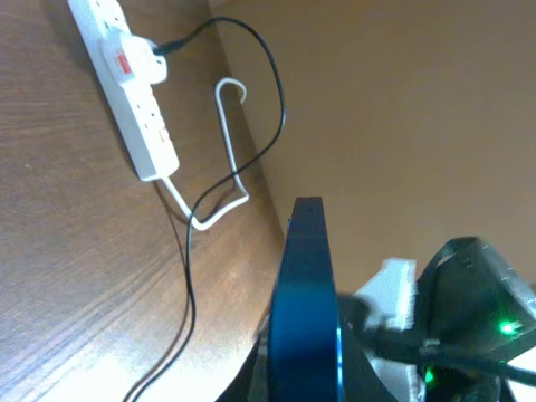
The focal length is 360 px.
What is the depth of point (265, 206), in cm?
81.1
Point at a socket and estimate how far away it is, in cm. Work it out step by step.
Pixel: (130, 68)
Edge pixels: (105, 93), (165, 69)
Size in pixels = sqrt((165 - 105)**2 + (93 - 69)**2) = 65 px
Actual size ~ 6.7 cm
Distance = focal length * actual size / size in pixels = 360 * 6.7 / 65 = 37.1 cm
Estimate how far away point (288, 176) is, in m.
0.85
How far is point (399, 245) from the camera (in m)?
0.86
